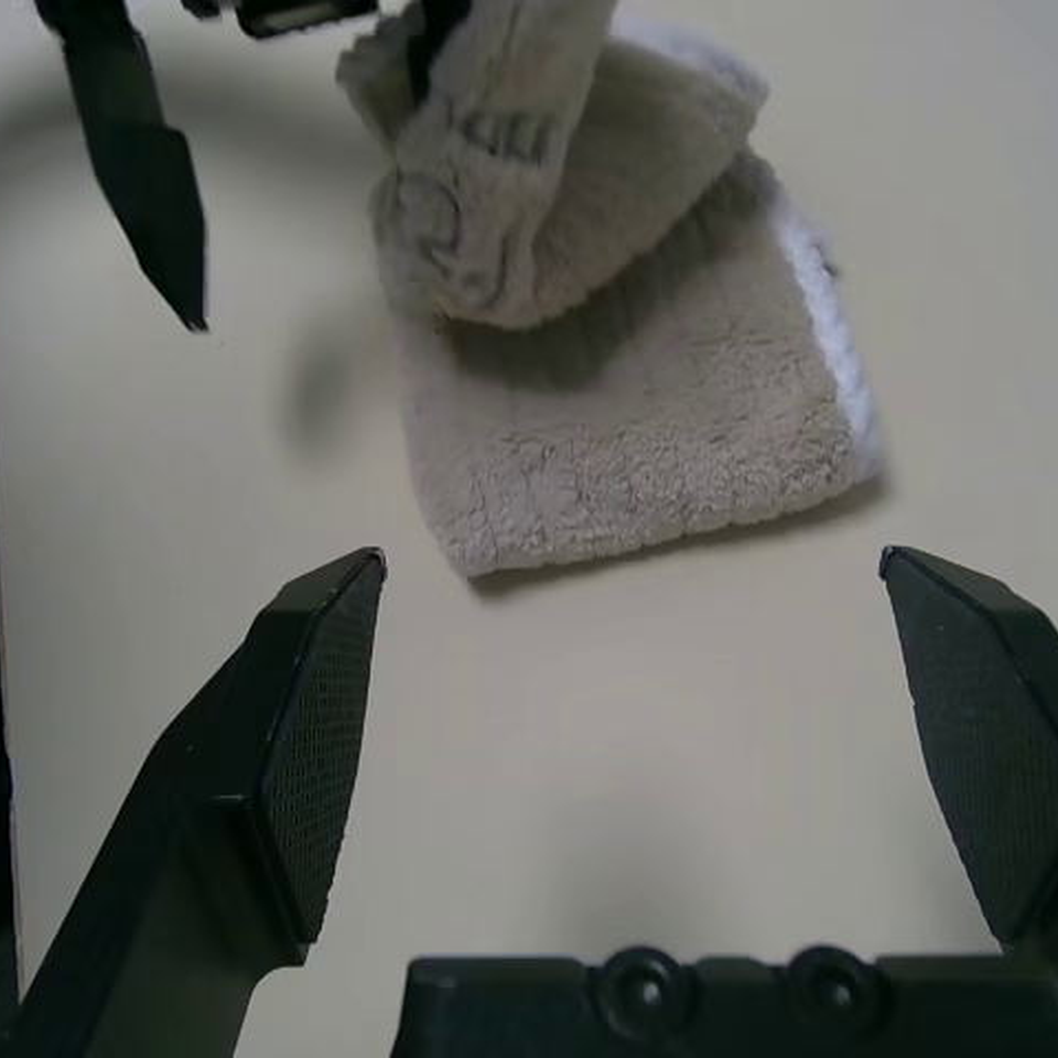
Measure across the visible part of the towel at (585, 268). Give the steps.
Actual span ~ 12.2 cm
Edges: (394, 304), (810, 228)
Span in the image = sqrt((810 - 394)**2 + (304 - 228)**2) = 423 px
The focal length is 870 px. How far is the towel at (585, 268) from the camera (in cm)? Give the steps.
Distance from the camera = focal length * actual span / span in the image = 870 * 12.2 / 423 = 25.1 cm
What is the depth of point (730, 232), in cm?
24.9
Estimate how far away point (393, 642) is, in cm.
23.7
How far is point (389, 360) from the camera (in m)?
0.283
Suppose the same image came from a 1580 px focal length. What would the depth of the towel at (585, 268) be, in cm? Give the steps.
Distance from the camera = focal length * actual span / span in the image = 1580 * 12.2 / 423 = 45.6 cm
